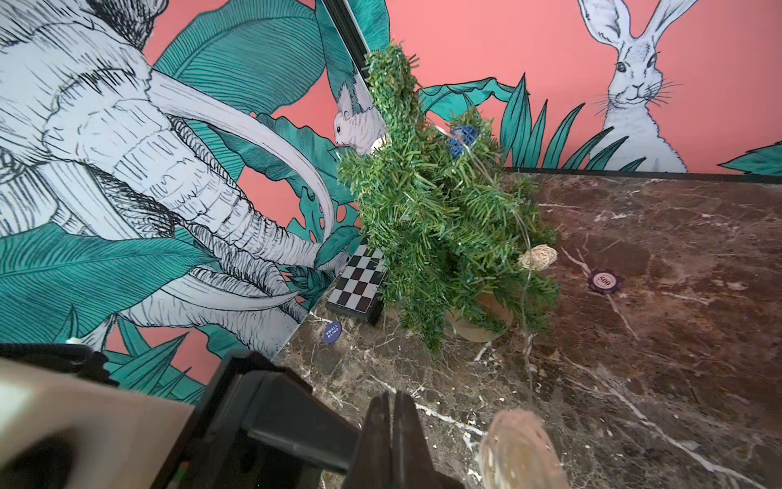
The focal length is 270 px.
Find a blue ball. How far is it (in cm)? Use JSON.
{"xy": [465, 133], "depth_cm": 26.5}
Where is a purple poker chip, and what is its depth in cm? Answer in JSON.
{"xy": [604, 280], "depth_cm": 40.9}
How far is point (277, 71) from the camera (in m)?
0.585
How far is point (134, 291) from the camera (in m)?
0.508
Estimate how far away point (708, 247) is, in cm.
37.3
